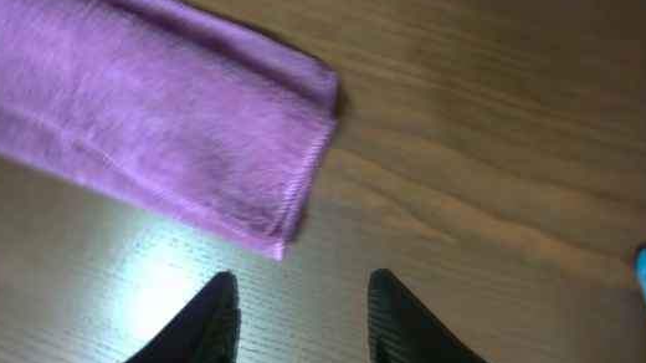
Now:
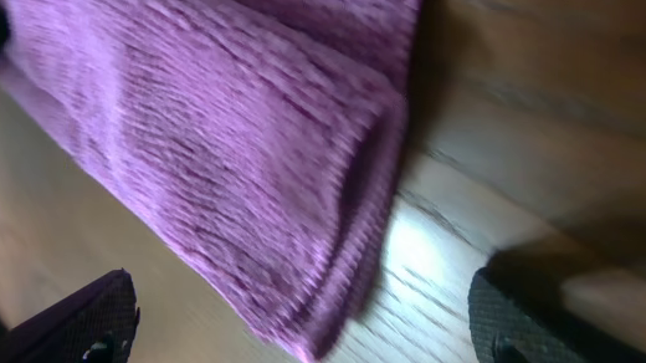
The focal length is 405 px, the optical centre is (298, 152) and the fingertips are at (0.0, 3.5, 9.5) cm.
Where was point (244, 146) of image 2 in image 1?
[254, 143]
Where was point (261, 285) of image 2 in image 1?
[256, 216]
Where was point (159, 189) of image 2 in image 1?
[183, 169]
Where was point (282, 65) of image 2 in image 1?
[293, 103]
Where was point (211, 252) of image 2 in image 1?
[221, 204]
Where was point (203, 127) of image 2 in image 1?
[225, 132]
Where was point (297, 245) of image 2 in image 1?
[274, 193]
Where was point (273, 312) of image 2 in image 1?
[264, 228]
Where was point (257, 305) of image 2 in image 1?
[254, 226]
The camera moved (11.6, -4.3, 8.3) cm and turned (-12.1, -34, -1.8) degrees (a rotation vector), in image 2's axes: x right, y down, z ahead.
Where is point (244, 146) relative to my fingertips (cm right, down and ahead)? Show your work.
Same point in image 1: (254, 143)
Lens distortion: small
With the camera's turn undone = (254, 143) rotated by (12.1, 34, 1.8) degrees = (517, 49)
Disparity in x = 517 - 244 = 273 px
Pixels from centre = 517 - 298 = 219 px
Depth = (focal length * move right - pixels from centre * move ahead) / disparity = (405 * 11.6 - 219 * 8.3) / 273 = (4698 - 1817.7) / 273 = 2880.3 / 273 = 10.6 cm
Right of the camera = (x - centre x) * depth / focal length = (244 - 298) * 10.6 / 405 = -1.4 cm
Down from the camera = (y - centre y) * depth / focal length = (146 - 152) * 10.6 / 405 = -0.2 cm
Offset = (right, down, depth) - fingertips = (-1.4, -0.2, 10.6) - (0.0, 3.5, 9.5) = (-1.4, -3.7, 1.1) cm
Between the fingers? no
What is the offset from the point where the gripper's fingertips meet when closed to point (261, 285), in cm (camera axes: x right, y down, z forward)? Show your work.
Same point in image 1: (256, 216)
Lens distortion: small
With the camera's turn undone = (256, 216) rotated by (12.1, 34, 1.8) degrees = (513, 132)
Disparity in x = 513 - 261 = 252 px
Pixels from centre = 513 - 298 = 215 px
Depth = (focal length * move right - pixels from centre * move ahead) / disparity = (405 * 11.6 - 215 * 8.3) / 252 = (4698 - 1784.5) / 252 = 2913.5 / 252 = 11.6 cm
Right of the camera = (x - centre x) * depth / focal length = (261 - 298) * 11.6 / 405 = -1.1 cm
Down from the camera = (y - centre y) * depth / focal length = (285 - 152) * 11.6 / 405 = 3.8 cm
Offset = (right, down, depth) - fingertips = (-1.1, 3.8, 11.6) - (0.0, 3.5, 9.5) = (-1.1, 0.3, 2.1) cm
Between the fingers? no
